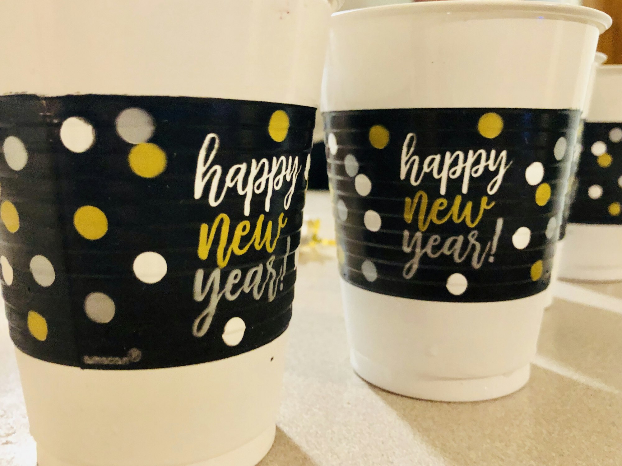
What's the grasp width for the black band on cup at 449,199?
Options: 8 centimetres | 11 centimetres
8 centimetres
